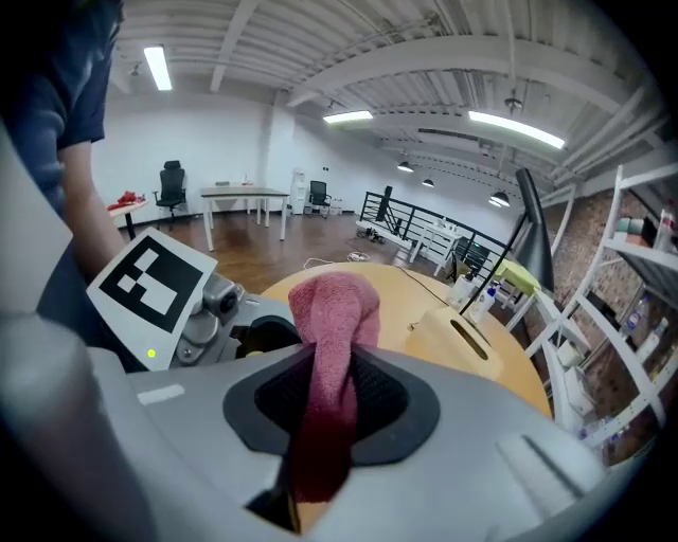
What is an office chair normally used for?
It is used for sitting on, usually while working at a desk.
Under 700 centimetres from the camera, the spot at x=444, y=203?
yes
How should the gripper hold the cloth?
Pinch it firmly between the fingers and lift it slowly so it doesn't slip or snag.
How much farther away does the spot at x=352, y=150 sit than the pink cloth seen at x=331, y=329? Measure in centimetres. Say it as you would aloud.
four hundred twenty-one centimetres
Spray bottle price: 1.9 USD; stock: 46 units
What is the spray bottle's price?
1.9 USD
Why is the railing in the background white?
The railing in the background is actually black, not white.
how much behind the spot at x=468, y=282 is the spot at x=343, y=260
Measure in centimetres. Say it as you would aloud.
one hundred ninety-two centimetres
